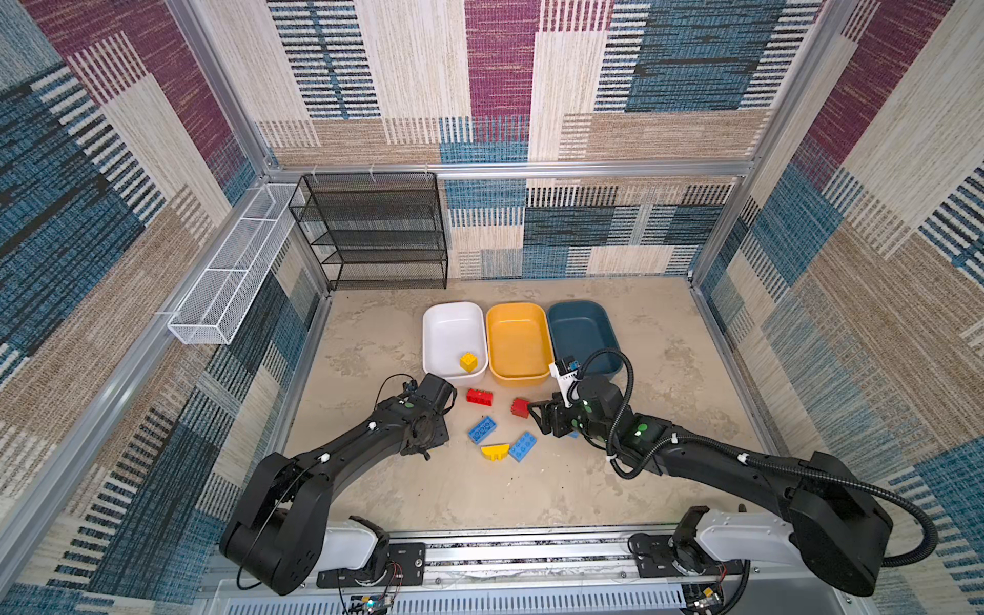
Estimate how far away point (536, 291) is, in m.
1.207
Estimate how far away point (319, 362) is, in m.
1.046
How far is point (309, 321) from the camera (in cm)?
119.1
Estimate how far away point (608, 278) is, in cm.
126.4
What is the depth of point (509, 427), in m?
0.929
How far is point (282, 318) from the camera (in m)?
1.039
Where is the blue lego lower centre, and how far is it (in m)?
(525, 443), 0.887 m
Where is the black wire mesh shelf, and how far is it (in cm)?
(366, 230), 112.2 cm
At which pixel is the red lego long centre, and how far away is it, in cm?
(473, 395), 96.2 cm
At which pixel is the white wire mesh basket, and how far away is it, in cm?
(270, 215), 91.2 cm
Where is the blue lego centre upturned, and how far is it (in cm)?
(484, 428), 90.8 cm
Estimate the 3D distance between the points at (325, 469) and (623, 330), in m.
0.880
